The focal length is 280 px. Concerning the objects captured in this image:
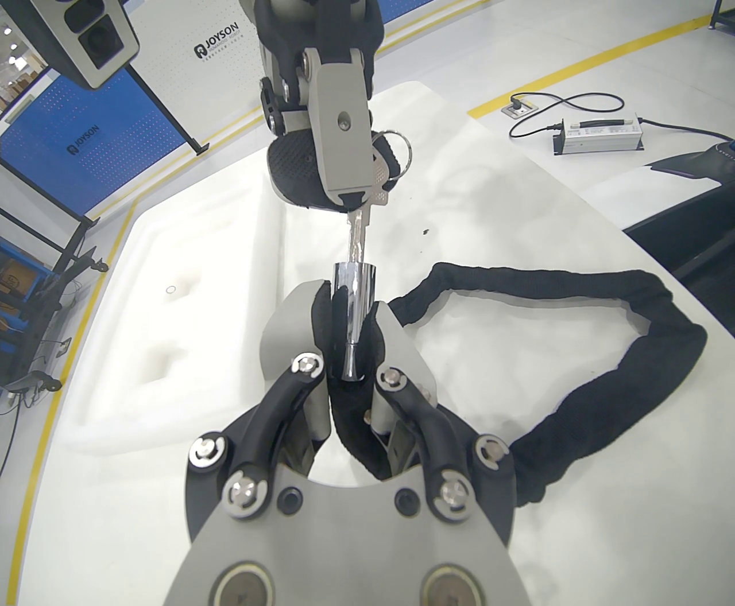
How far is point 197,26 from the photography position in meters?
1.970

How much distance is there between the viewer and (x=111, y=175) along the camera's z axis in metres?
2.631

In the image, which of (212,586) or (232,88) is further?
(232,88)

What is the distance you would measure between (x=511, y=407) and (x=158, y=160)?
11.778ft

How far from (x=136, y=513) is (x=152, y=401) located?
9.3cm

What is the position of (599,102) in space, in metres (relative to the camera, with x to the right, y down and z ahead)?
(1.083, -0.902, 1.091)

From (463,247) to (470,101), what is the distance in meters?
1.696

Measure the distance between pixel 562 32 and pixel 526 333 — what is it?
8.045ft

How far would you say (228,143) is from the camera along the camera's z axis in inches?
97.51

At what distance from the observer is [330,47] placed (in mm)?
91

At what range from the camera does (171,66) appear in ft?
6.952

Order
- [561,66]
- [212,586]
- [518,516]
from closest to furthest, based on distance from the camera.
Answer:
[212,586] < [518,516] < [561,66]

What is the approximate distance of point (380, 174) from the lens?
122mm

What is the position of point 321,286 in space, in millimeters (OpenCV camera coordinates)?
(-14, -10, 125)

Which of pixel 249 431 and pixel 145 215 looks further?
pixel 145 215

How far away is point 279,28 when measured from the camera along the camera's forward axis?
91 millimetres

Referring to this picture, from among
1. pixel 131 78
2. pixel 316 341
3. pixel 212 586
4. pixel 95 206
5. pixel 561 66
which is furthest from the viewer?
pixel 95 206

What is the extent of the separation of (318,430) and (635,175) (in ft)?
2.476

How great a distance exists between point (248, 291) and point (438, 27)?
10.186 feet

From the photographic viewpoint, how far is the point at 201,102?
7.885ft

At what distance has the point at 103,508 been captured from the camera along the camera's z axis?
21.9 centimetres

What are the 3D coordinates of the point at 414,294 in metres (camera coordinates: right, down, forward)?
(0.050, -0.012, 0.217)

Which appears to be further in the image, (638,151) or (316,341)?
(638,151)
